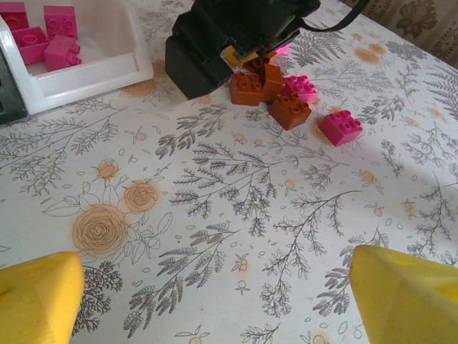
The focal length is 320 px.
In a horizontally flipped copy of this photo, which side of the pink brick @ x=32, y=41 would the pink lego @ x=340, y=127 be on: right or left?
left
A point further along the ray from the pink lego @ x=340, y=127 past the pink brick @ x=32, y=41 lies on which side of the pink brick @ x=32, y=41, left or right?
left
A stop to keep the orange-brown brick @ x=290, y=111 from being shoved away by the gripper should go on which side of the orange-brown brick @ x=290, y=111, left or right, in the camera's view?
right
